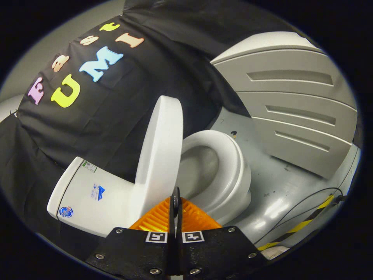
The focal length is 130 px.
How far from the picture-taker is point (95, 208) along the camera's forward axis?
27.3cm

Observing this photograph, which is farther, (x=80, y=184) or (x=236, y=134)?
(x=236, y=134)

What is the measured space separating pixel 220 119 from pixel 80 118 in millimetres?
1252

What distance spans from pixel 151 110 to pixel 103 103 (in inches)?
16.42

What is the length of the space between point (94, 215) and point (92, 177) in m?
0.182

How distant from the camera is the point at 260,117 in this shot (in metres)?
0.342

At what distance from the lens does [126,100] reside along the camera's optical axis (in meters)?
0.898

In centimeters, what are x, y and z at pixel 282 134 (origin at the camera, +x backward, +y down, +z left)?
(-33.0, -2.4, -31.7)

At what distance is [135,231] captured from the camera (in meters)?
0.060

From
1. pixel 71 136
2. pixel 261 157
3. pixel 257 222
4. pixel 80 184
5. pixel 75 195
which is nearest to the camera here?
pixel 75 195

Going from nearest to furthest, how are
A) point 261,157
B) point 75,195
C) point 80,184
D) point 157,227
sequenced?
point 157,227 → point 75,195 → point 80,184 → point 261,157

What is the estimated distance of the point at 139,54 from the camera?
0.801 m

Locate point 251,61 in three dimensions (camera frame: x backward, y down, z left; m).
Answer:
(-0.168, -0.169, -0.125)

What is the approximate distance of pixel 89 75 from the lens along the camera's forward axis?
0.721m

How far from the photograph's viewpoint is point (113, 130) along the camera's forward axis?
0.932m

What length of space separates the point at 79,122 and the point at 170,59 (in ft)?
3.306

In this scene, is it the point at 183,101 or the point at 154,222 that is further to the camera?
the point at 183,101

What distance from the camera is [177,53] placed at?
33.43 inches

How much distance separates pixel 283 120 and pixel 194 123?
90.7cm

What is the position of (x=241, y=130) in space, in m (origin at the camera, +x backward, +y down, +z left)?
(-0.856, -0.078, -0.399)

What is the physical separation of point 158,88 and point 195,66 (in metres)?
0.406

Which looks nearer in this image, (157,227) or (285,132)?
(157,227)

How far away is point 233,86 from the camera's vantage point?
0.989 ft
